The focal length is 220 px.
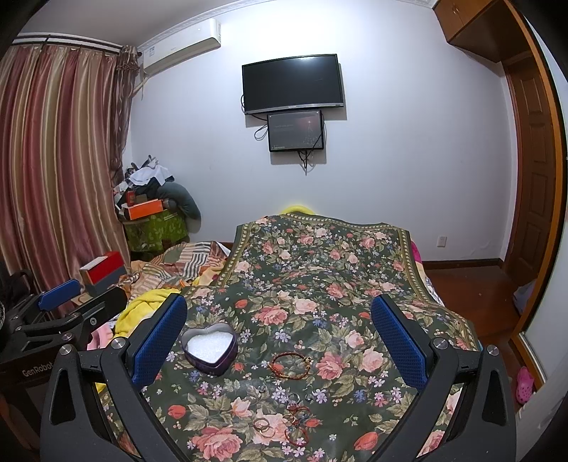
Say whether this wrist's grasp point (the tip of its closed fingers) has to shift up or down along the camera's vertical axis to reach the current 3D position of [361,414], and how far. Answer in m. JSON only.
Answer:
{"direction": "down", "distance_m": 0.185}

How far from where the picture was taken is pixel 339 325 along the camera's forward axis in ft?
1.23

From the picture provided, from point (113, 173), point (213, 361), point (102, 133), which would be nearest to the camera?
point (213, 361)

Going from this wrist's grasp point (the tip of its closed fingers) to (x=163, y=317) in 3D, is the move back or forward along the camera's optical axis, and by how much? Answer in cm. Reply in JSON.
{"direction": "back", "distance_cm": 4.2}

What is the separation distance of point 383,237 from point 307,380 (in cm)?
72.1

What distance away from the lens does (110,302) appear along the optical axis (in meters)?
0.11

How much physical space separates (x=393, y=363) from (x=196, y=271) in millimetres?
1025

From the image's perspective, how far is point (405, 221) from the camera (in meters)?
1.52

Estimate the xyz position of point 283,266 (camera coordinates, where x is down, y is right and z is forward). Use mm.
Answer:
(112, 23, 786)

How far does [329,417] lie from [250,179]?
1664mm

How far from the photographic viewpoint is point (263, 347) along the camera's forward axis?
0.35 m

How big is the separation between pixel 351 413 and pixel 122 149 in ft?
8.28

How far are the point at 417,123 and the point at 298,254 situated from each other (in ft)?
4.57

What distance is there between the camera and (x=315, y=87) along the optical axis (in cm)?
129.0

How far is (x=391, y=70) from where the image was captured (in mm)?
1141

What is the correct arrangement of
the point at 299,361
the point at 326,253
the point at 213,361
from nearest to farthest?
the point at 213,361 < the point at 299,361 < the point at 326,253

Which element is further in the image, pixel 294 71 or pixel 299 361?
pixel 294 71

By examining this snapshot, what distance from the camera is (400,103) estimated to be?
1.22 metres

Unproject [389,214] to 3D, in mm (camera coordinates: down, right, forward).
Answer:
(-157, 866, 1533)

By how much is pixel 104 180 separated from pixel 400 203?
2.47m

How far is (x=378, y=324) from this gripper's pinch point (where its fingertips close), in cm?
6.1

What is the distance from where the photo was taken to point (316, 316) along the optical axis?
412 millimetres

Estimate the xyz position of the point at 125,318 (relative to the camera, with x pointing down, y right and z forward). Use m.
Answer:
(0.246, -0.445, 0.498)

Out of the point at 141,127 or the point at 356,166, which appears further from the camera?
the point at 141,127

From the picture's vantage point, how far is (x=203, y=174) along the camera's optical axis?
176.9 cm

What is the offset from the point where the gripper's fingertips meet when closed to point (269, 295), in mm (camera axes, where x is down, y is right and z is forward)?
(97, -18, 344)

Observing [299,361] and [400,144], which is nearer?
[299,361]
